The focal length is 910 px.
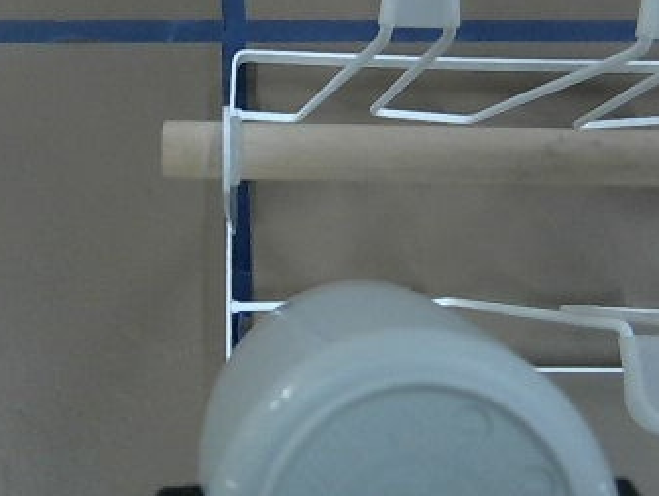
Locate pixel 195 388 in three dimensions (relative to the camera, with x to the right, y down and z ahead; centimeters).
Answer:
(-5.4, 5.7, 37.5)

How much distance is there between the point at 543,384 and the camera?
137mm

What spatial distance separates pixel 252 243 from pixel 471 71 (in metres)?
0.119

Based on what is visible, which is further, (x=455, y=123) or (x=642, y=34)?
(x=455, y=123)

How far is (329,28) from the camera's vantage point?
38.7cm

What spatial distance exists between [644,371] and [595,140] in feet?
0.195

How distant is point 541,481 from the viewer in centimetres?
13.3

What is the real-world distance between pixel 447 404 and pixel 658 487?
0.291 m

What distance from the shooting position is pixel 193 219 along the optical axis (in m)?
0.379

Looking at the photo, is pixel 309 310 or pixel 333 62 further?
pixel 333 62

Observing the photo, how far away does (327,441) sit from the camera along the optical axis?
130 millimetres

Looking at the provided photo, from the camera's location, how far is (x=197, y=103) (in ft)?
1.252

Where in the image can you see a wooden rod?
(559,150)

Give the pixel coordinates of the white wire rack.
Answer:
(479,79)

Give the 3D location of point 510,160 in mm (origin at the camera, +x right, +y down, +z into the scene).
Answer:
(42, -20, 211)

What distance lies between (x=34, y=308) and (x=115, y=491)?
0.080 m

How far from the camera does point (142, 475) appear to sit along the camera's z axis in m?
0.371

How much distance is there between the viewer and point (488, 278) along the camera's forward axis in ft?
1.266

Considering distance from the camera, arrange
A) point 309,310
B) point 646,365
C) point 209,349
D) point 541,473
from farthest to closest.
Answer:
1. point 209,349
2. point 646,365
3. point 309,310
4. point 541,473
